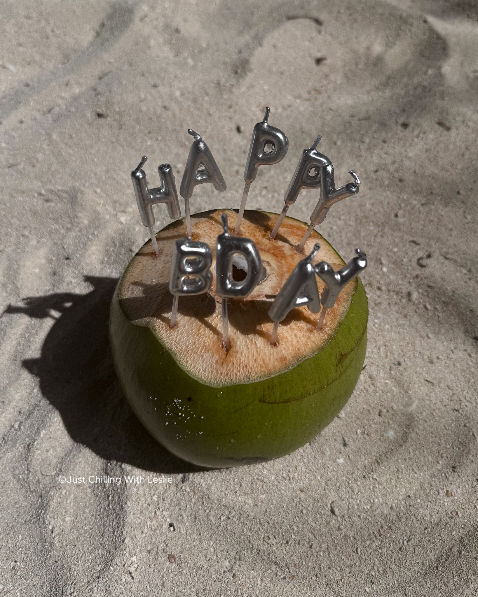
(1) Estimate depth: the sliced coconut top at x=242, y=312. [centimetres]
Solution: 45.2
(2) Of the surface at x=425, y=463 and the silver letter candle at x=226, y=270, which sits deeper in the scene?
Solution: surface at x=425, y=463
(3) Camera distance of the surface at x=108, y=234? [centimetres]
Solution: 67.7
(4) Does the surface at x=31, y=497 appear deeper in the image than the letter b candle at x=189, y=271?
Solution: yes
(5) What distance is the green coconut skin at x=241, y=404 from the camera at? [centimetres]
Solution: 43.4
(6) Judge whether the surface at x=342, y=362 lies more than 30 cm away from the camera.
Solution: yes
